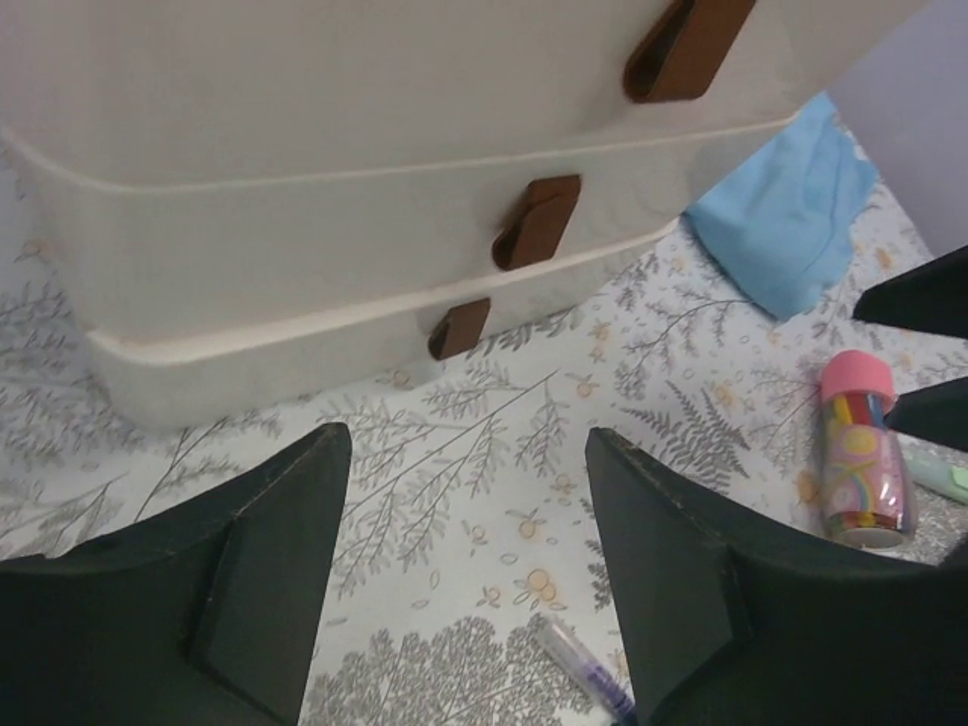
If an object sitting exactly at the photo's centre swapped places with the brown drawer handle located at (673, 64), which way would the brown drawer handle move, right or left? -> left
Dragging the brown drawer handle to the right in the image: toward the centre or away from the centre? -> away from the centre
